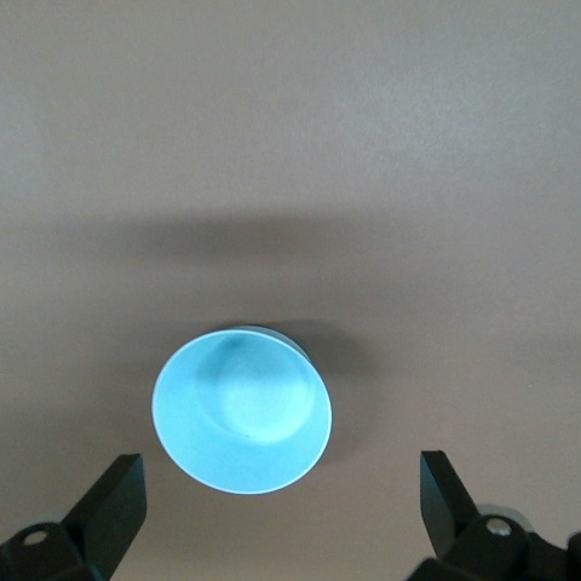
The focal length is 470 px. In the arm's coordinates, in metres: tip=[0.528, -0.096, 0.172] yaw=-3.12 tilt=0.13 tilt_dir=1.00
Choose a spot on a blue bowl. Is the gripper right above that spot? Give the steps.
Blue bowl: at (242, 412)
Spot straight below the gripper: (314, 319)
Error right in the picture ~ -0.055 m
Error up in the picture ~ -0.072 m
Picture right, in the arm's axes = (cos(yaw), sin(yaw)) = (cos(-3.12), sin(-3.12)) = (-1.000, -0.022)
Picture up, in the arm's axes = (-sin(yaw), cos(yaw)) = (0.022, -1.000)
Move = error right * picture right + error up * picture up = -0.055 * (-1.000, -0.022) + (-0.072) * (0.022, -1.000) = (0.053, 0.073) m
Goal = tip + move = (0.528, -0.096) + (0.053, 0.073) = (0.581, -0.023) m
Distance to move = sqrt(0.053**2 + 0.073**2) = 0.090 m
Lined up (within 0.02 m)? 0.090 >= 0.02, so no
